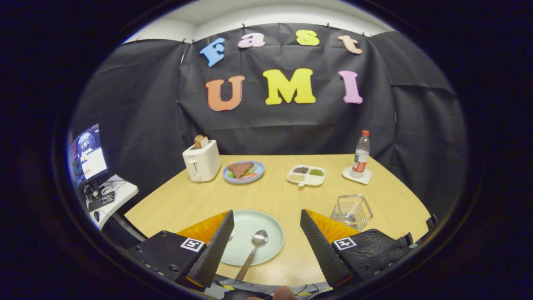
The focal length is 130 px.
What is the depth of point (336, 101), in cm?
79.0
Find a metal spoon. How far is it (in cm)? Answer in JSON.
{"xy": [255, 248], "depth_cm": 21.8}
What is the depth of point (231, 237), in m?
0.25
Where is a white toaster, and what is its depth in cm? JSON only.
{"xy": [201, 161], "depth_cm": 49.6}
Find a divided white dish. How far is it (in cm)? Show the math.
Location: (307, 175)
Opposite edges: (287, 174), (325, 178)
Span in the image = sqrt((325 - 287)^2 + (178 - 174)^2) = 38 px
Actual span: about 15.8 cm
Depth = focal length * actual span / span in the image = 130 * 15.8 / 38 = 54.1 cm
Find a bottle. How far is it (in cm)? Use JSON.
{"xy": [361, 156], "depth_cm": 45.3}
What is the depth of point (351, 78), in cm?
69.5
